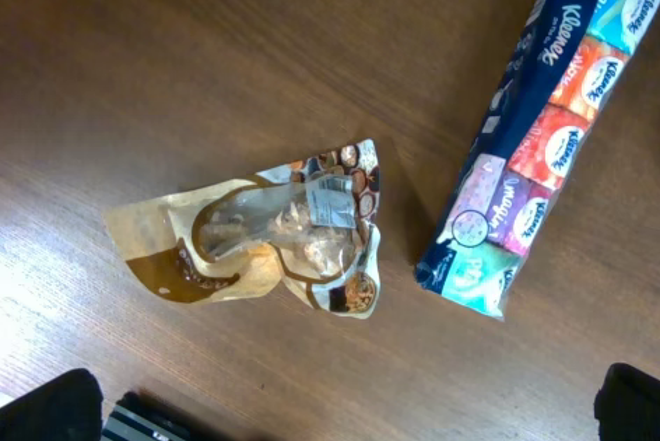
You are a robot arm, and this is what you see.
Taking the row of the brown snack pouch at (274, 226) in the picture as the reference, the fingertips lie below it.
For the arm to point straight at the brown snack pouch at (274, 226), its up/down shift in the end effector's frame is 79mm down.
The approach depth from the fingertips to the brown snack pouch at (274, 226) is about 252mm.
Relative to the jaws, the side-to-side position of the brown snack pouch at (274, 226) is 75mm left.
